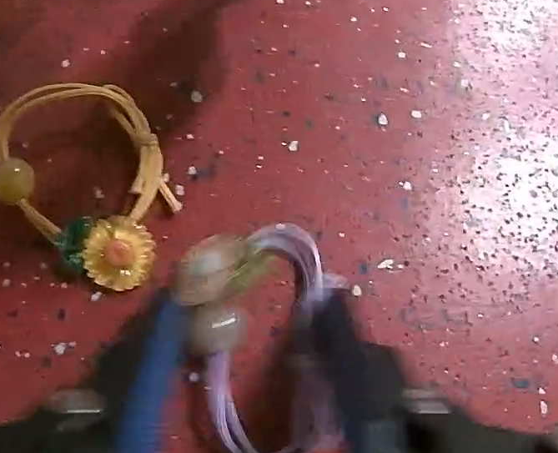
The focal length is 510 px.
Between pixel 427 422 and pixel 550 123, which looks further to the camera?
pixel 550 123

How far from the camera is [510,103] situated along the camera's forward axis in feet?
0.524

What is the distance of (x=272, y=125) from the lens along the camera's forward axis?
150 millimetres

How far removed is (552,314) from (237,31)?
135mm

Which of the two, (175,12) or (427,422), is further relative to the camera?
(175,12)

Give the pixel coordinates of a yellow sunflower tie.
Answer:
(87, 183)

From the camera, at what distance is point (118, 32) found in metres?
0.158

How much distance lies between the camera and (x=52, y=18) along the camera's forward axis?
0.158m

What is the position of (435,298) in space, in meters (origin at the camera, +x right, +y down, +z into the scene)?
(0.043, 0.020, 0.136)

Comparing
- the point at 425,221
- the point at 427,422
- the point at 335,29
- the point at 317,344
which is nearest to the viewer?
the point at 427,422

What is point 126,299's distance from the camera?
130 mm

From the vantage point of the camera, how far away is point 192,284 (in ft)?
0.419

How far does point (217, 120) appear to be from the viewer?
149mm

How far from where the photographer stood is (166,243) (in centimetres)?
13.6

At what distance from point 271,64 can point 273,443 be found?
0.112 m

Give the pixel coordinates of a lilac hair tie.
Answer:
(262, 409)

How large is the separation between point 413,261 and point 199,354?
62mm

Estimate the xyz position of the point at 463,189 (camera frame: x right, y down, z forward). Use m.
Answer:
(0.056, -0.010, 0.148)
